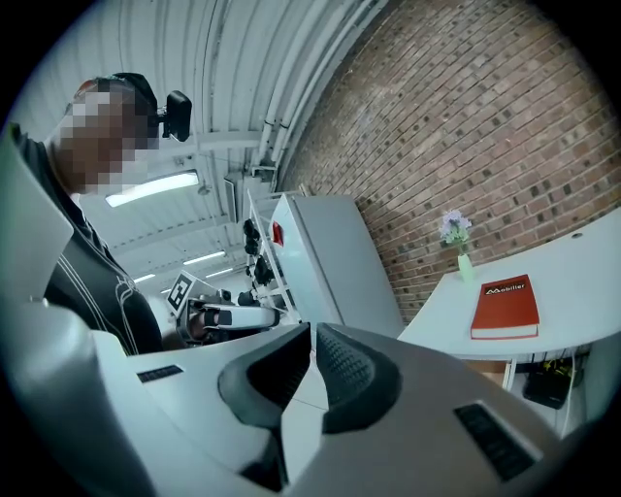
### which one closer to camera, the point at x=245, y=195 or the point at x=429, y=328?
The point at x=429, y=328.

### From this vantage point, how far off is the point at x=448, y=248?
678 mm.

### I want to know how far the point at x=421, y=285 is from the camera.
869 mm.

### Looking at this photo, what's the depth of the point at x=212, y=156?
1618 mm.

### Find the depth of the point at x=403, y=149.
736 mm.

